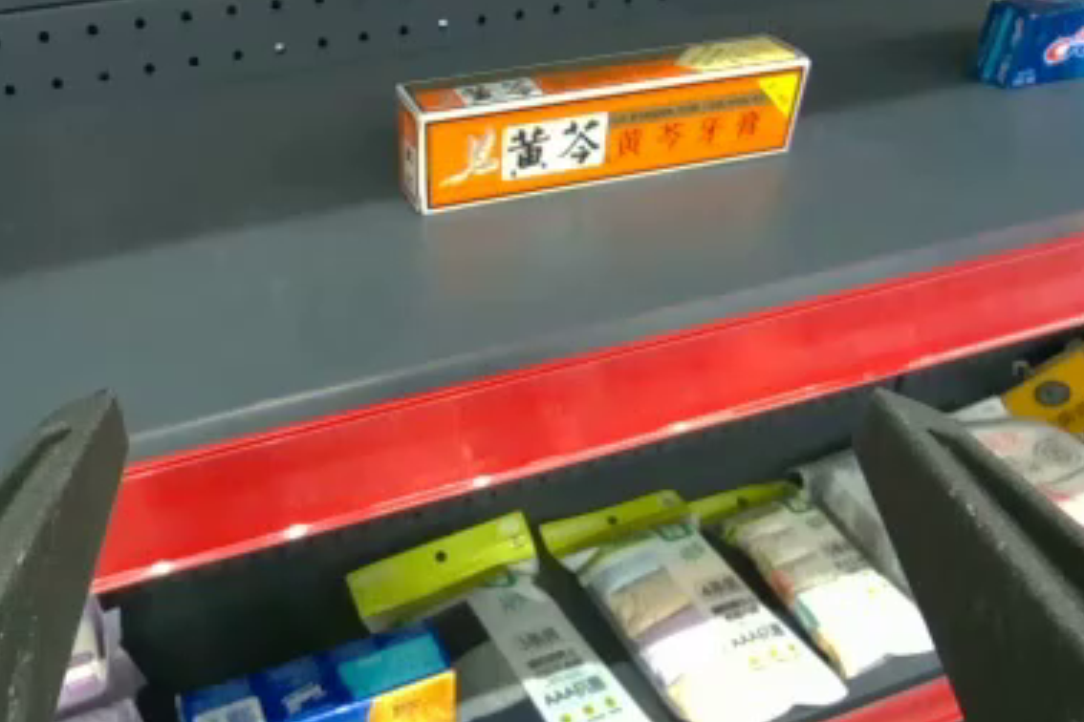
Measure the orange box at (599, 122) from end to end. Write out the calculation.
Actual span: about 19.2 cm
Opposite edges: (401, 150), (802, 95)
Span in pixels = sqrt((802 - 401)^2 + (150 - 95)^2) = 405 px
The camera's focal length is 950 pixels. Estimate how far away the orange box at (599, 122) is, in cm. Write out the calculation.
Distance = focal length * actual span / span in pixels = 950 * 19.2 / 405 = 45.0 cm
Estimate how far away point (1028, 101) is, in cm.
50.0
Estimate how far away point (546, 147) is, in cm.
41.7
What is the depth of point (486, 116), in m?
0.399
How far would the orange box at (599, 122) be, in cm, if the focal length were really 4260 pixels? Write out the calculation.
Distance = focal length * actual span / span in pixels = 4260 * 19.2 / 405 = 202.0 cm
